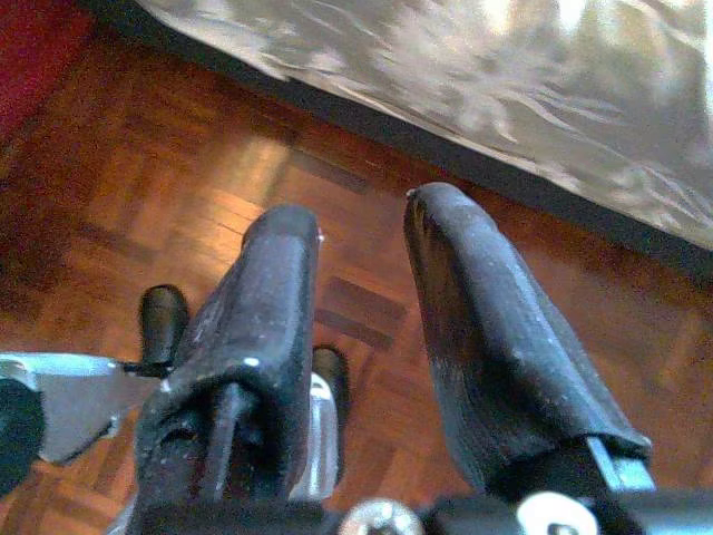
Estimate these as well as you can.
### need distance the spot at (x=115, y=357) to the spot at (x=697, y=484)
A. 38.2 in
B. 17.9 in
A

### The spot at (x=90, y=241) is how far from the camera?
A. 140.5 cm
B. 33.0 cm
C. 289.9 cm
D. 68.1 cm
D

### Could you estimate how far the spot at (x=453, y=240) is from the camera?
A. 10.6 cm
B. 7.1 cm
B

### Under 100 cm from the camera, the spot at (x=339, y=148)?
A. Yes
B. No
A

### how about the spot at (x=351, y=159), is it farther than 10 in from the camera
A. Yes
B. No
A

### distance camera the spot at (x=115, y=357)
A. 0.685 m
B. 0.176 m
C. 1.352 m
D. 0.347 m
A

